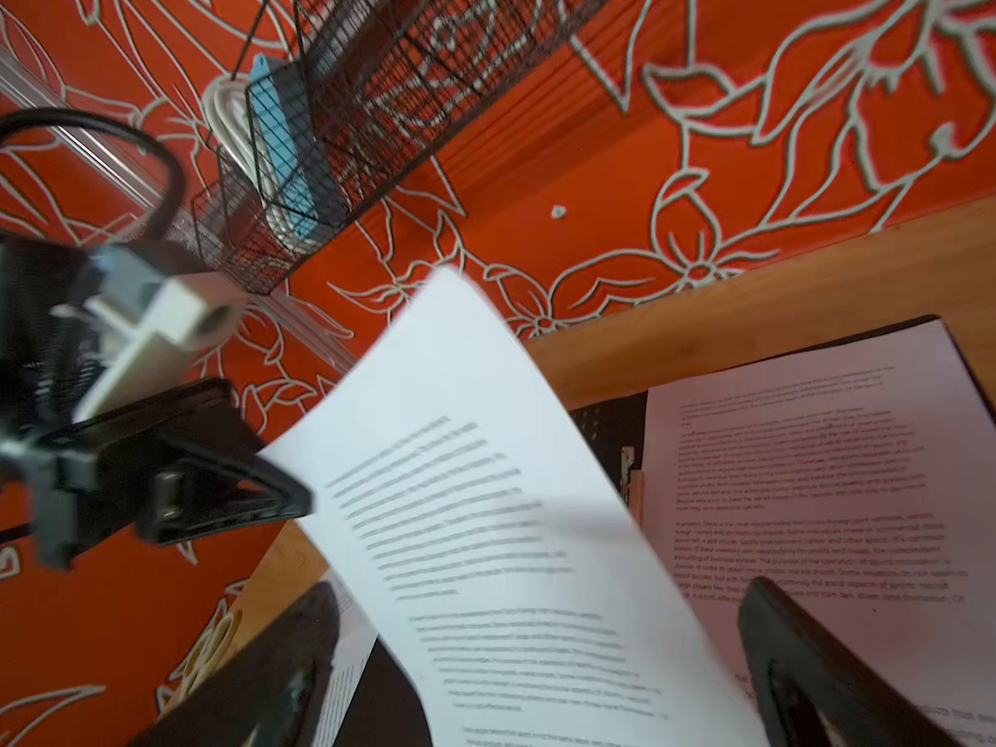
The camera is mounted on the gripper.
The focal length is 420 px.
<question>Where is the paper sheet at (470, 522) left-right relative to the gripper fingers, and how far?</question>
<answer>Left: 2.9 cm.</answer>
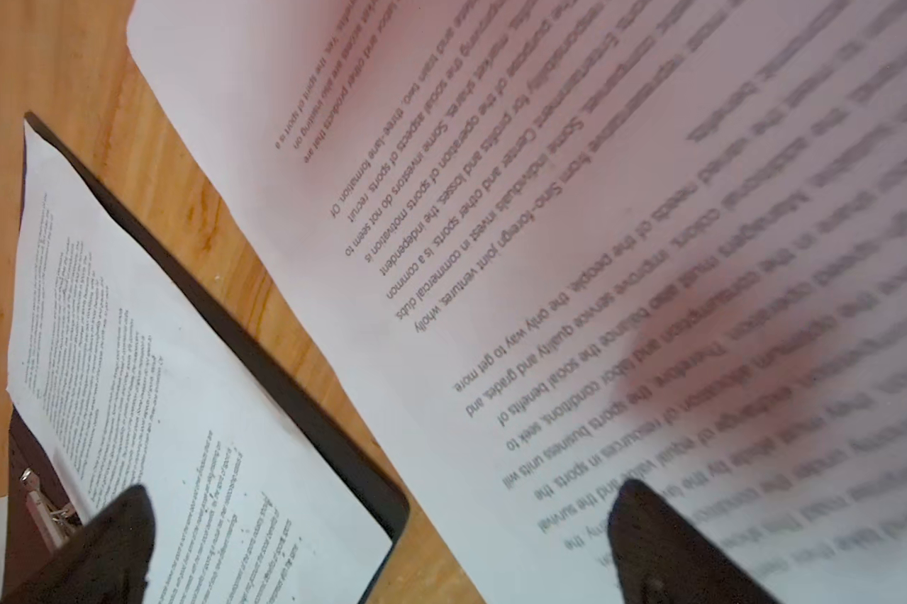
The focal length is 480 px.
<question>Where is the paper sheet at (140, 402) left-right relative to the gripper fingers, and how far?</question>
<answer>Left: 12.7 cm.</answer>
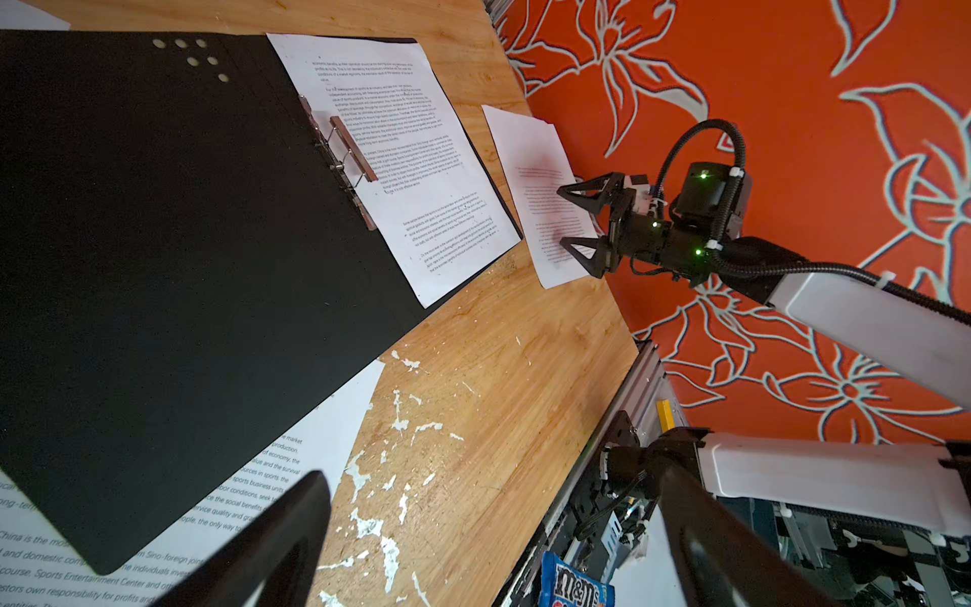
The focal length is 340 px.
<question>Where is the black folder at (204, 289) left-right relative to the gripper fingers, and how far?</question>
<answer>Left: 21.3 cm.</answer>
